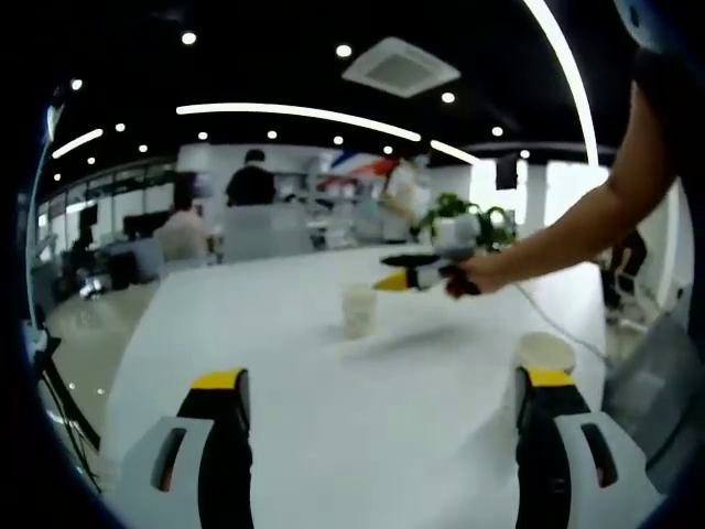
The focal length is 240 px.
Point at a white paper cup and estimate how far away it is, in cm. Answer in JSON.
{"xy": [358, 297], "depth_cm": 40.8}
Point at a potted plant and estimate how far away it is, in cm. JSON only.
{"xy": [492, 237], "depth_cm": 76.6}
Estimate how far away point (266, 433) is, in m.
0.197
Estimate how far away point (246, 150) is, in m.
3.972
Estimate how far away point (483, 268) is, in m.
0.360
